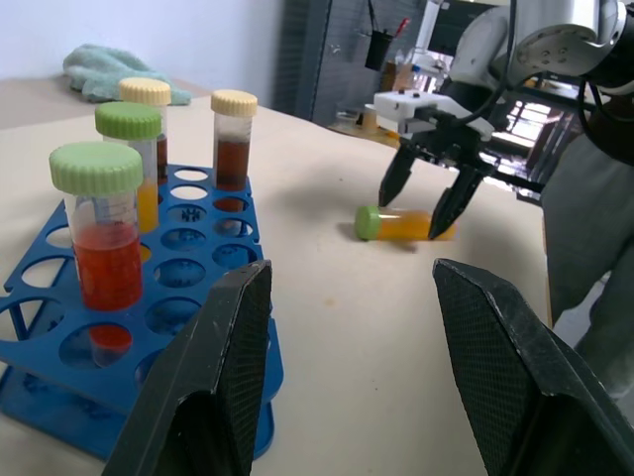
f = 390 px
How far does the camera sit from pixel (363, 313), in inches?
11.3
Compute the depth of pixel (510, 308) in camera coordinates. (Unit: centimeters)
7.1
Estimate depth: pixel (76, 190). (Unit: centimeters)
15.1
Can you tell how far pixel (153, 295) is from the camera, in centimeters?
19.9
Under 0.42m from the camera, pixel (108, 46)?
No.
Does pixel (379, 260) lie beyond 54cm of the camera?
No.
